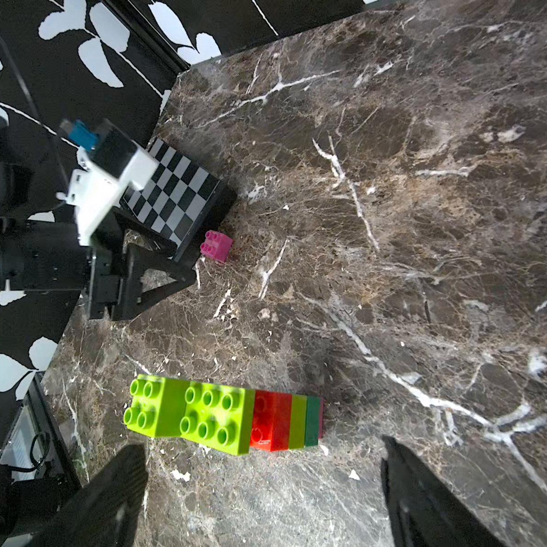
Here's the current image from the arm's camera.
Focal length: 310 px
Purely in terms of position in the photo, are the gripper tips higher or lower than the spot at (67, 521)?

The gripper tips are higher in the photo.

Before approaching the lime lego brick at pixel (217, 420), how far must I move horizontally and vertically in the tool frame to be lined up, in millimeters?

It's 26 millimeters to the left and 56 millimeters down in the gripper's frame.

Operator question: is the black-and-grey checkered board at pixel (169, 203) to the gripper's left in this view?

Yes.

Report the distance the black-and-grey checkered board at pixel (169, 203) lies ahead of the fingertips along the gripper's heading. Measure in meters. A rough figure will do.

0.42 meters ahead.

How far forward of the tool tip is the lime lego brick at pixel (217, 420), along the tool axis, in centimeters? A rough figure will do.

Looks like 6 centimeters.

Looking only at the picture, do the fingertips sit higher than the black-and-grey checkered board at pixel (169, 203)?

No.

